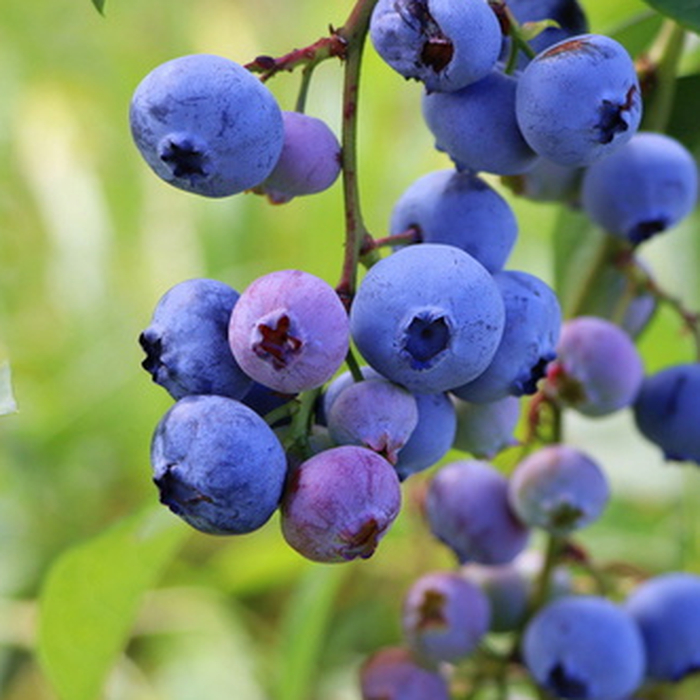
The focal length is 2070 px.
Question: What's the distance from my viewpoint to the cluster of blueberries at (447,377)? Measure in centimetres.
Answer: Roughly 20cm.

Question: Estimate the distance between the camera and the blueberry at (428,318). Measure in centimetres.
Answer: Roughly 20cm.

